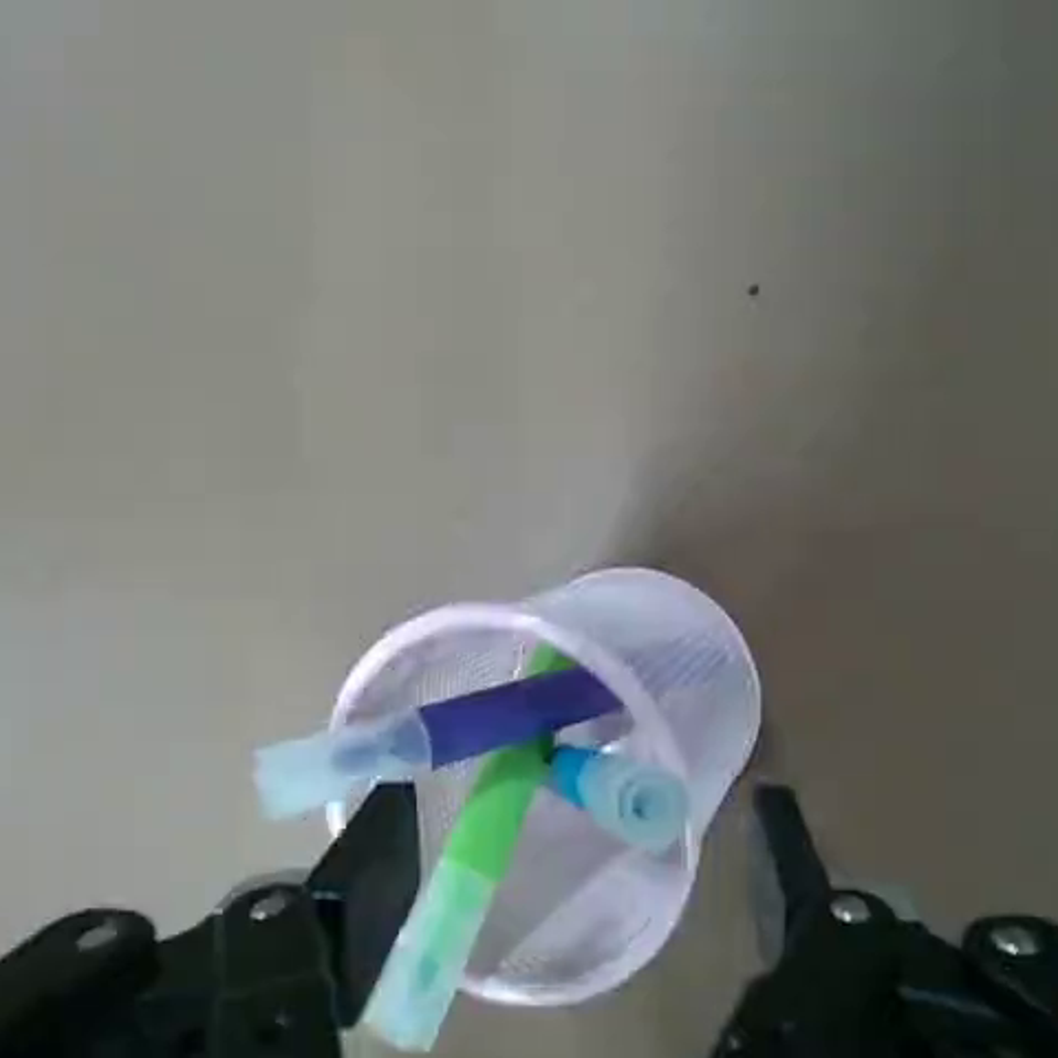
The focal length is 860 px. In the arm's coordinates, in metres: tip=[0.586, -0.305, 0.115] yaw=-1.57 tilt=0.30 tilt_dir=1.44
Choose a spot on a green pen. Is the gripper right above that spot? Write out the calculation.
Green pen: pixel (474, 849)
Spot straight below the gripper: (615, 787)
Error right in the image ≈ -0.040 m
Error up in the image ≈ -0.025 m
Image right, in the arm's axes = (cos(yaw), sin(yaw)) = (cos(-1.57), sin(-1.57)) = (0.001, -1.000)
Image up, in the arm's axes = (-sin(yaw), cos(yaw)) = (1.000, 0.001)
Move = error right * image right + error up * image up = -0.040 * (0.001, -1.000) + (-0.025) * (1.000, 0.001) = (-0.025, 0.040) m
New position = tip + move = (0.586, -0.305) + (-0.025, 0.040) = (0.561, -0.265) m
Length of the move = sqrt((-0.025)^2 + 0.040^2) = 0.047 m
Lined up (within 0.02 m)? 0.047 >= 0.02, so no
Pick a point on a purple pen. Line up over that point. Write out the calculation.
Purple pen: pixel (501, 715)
Spot straight below the gripper: (615, 787)
Error right in the image ≈ -0.039 m
Error up in the image ≈ 0.004 m
Image right, in the arm's axes = (cos(yaw), sin(yaw)) = (cos(-1.57), sin(-1.57)) = (0.001, -1.000)
Image up, in the arm's axes = (-sin(yaw), cos(yaw)) = (1.000, 0.001)
Move = error right * image right + error up * image up = -0.039 * (0.001, -1.000) + 0.004 * (1.000, 0.001) = (0.004, 0.039) m
New position = tip + move = (0.586, -0.305) + (0.004, 0.039) = (0.590, -0.266) m
Length of the move = sqrt(0.004^2 + 0.039^2) = 0.039 m
Lined up before moving (within 0.02 m)? 0.039 >= 0.02, so no
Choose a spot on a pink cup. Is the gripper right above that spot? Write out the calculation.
Pink cup: pixel (589, 898)
Spot straight below the gripper: (615, 787)
Error right in the image ≈ -0.017 m
Error up in the image ≈ -0.041 m
Image right, in the arm's axes = (cos(yaw), sin(yaw)) = (cos(-1.57), sin(-1.57)) = (0.001, -1.000)
Image up, in the arm's axes = (-sin(yaw), cos(yaw)) = (1.000, 0.001)
Move = error right * image right + error up * image up = -0.017 * (0.001, -1.000) + (-0.041) * (1.000, 0.001) = (-0.041, 0.017) m
New position = tip + move = (0.586, -0.305) + (-0.041, 0.017) = (0.545, -0.288) m
Length of the move = sqrt((-0.041)^2 + 0.017^2) = 0.044 m
Lined up (within 0.02 m)? 0.044 >= 0.02, so no
